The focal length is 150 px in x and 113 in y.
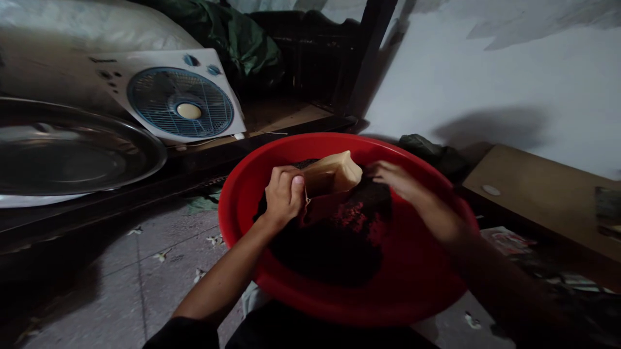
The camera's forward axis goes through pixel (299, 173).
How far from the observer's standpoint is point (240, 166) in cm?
44.4

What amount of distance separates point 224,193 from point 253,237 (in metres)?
0.185

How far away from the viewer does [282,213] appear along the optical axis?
0.840 feet

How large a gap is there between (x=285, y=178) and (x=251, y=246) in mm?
160

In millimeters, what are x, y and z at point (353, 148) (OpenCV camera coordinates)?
(210, -127, 591)

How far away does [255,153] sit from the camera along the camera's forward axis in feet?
1.606

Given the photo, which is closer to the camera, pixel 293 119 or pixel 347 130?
pixel 293 119

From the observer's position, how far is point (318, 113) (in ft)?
2.948

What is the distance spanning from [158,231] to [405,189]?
55.45 inches

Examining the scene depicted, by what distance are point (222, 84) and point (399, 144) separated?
110.7cm

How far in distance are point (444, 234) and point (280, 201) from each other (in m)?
0.291

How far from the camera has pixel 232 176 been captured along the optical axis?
41.9 centimetres

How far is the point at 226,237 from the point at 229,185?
6.46 inches

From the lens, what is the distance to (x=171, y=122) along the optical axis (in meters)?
0.532

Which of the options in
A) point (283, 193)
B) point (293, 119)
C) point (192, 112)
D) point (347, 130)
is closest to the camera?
point (283, 193)

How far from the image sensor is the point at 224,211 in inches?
13.91

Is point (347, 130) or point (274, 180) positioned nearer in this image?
point (274, 180)

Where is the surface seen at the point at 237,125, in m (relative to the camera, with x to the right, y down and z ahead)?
(-0.263, -0.272, 0.654)

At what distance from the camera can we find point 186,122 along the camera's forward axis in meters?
0.551

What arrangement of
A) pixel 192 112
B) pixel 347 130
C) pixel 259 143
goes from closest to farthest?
pixel 192 112 < pixel 259 143 < pixel 347 130

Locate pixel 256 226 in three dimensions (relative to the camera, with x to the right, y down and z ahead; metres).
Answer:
(-0.077, 0.126, 0.273)

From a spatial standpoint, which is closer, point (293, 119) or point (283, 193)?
point (283, 193)

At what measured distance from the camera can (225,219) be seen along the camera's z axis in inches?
13.48
